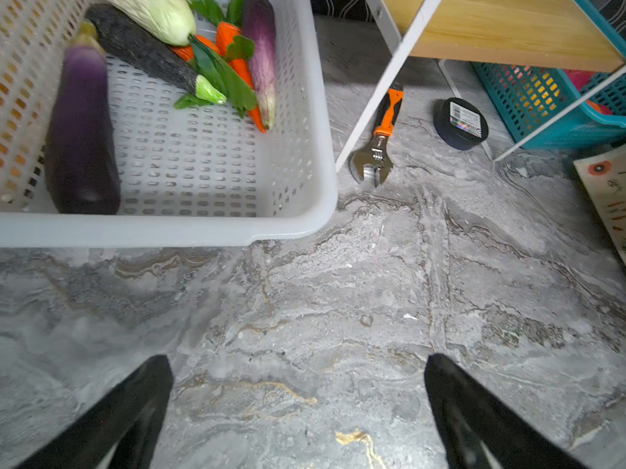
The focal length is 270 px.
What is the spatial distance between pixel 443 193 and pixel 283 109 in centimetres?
24.6

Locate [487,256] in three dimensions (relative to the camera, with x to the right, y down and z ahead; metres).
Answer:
(0.223, 0.026, 0.356)

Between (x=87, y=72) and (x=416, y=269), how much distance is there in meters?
0.384

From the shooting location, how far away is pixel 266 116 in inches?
10.88

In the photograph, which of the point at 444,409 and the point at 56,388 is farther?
the point at 56,388

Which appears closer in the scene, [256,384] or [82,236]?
[82,236]

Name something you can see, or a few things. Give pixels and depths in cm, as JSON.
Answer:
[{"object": "white basket", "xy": [131, 233], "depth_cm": 14.2}, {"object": "wrench", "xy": [378, 141], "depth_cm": 35.9}]

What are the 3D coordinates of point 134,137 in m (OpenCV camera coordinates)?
(-0.184, -0.094, 0.260)

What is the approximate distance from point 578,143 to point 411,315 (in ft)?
1.423

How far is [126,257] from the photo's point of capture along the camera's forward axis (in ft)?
0.751

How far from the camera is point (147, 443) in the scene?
0.083 metres

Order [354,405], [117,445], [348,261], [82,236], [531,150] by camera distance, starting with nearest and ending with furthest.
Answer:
[117,445] → [82,236] → [354,405] → [348,261] → [531,150]

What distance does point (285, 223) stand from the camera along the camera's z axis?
0.564 ft

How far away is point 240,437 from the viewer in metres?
0.213

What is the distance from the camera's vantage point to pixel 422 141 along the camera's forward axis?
398 millimetres

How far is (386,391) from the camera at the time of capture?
0.851 ft

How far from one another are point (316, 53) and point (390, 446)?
1.091ft

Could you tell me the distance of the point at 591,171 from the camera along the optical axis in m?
0.448
